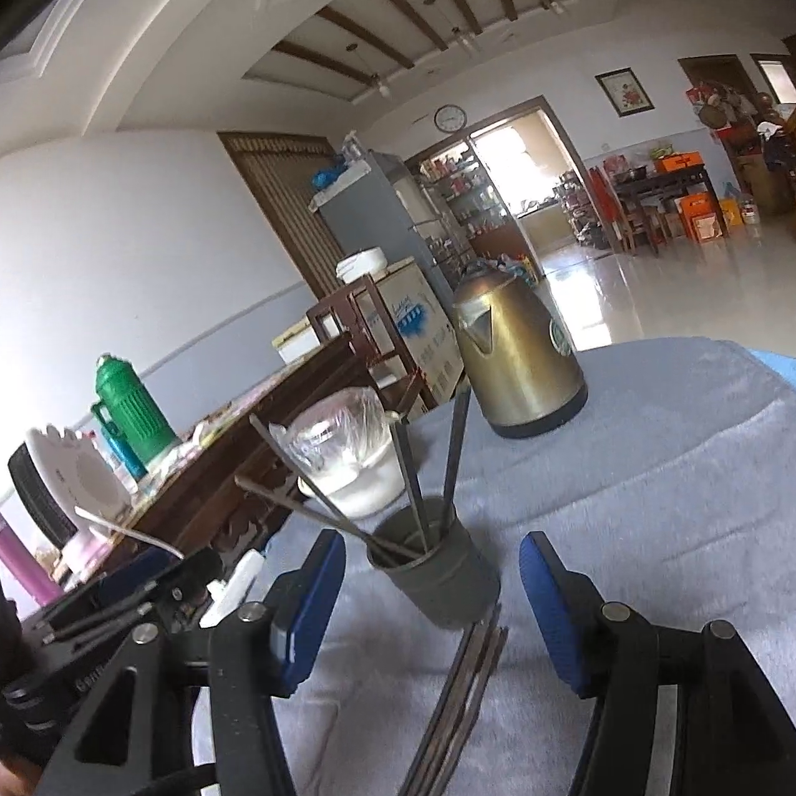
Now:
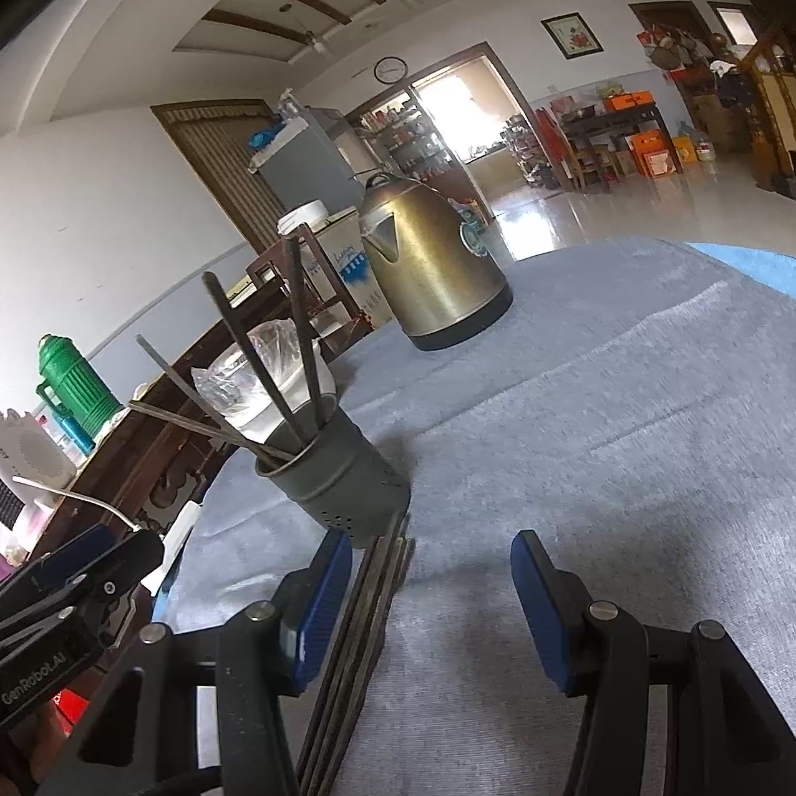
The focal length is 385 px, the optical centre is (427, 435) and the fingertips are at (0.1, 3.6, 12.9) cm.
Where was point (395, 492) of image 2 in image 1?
[490, 585]
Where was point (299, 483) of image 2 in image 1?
[416, 579]
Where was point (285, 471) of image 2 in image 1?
[408, 570]
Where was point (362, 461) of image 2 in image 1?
[470, 561]
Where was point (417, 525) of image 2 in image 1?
[508, 615]
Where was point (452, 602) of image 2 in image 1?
[543, 684]
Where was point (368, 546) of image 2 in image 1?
[465, 631]
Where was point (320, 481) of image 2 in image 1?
[434, 578]
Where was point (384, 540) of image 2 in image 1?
[481, 628]
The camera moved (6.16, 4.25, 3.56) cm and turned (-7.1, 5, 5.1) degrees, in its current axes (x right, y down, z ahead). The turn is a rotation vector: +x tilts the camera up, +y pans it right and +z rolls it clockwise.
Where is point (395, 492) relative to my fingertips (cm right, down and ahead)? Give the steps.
In image 1: (490, 585)
Lens distortion: too large to triangulate
Depth by eye ≈ 29.6 cm
Right of the camera = (x − centre x) × depth ÷ focal length = (395 − 427) × 29.6 ÷ 385 = -2.5 cm
Down from the camera = (y − centre y) × depth ÷ focal length = (492 − 435) × 29.6 ÷ 385 = 4.4 cm
From the fingertips = (right, down, depth) − fingertips = (-2.5, 4.4, 29.6) − (0.1, 3.6, 12.9) = (-2.6, 0.8, 16.7) cm
Is that point where the fingertips would close? no
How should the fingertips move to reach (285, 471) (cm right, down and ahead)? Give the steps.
In image 1: (408, 570)
Lens distortion: too large to triangulate
Depth by eye ≈ 24.2 cm
Right of the camera ≈ -9.4 cm
Down from the camera ≈ 2.4 cm
From the fingertips = (right, down, depth) − fingertips = (-9.4, 2.4, 24.2) − (0.1, 3.6, 12.9) = (-9.5, -1.2, 11.3) cm
Is that point where the fingertips would close? no
